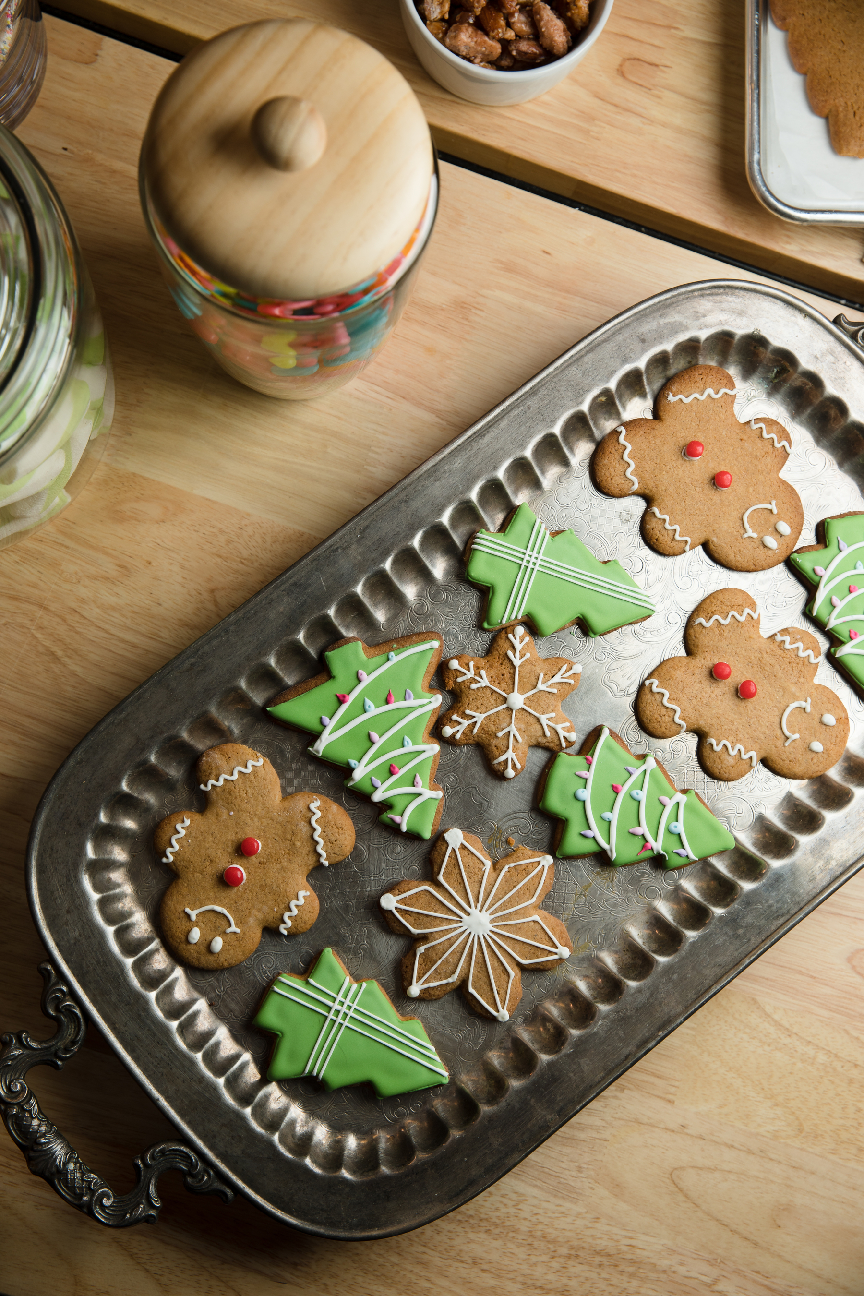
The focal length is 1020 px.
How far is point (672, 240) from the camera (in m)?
0.49
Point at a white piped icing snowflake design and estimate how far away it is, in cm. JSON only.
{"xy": [477, 924], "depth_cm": 44.0}
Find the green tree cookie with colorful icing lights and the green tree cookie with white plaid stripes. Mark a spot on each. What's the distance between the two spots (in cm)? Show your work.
Green tree cookie with colorful icing lights: pixel (377, 723), depth ≈ 43.9 cm
Green tree cookie with white plaid stripes: pixel (346, 1032), depth ≈ 42.6 cm
Gap in the image plane ≈ 12.8 cm
Depth gap = 43.9 - 42.6 = 1.3 cm
Distance = √(gap in the image plane² + depth gap²) = √(12.8² + 1.3²) = 12.9 cm
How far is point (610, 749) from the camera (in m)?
0.45
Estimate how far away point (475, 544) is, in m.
0.45
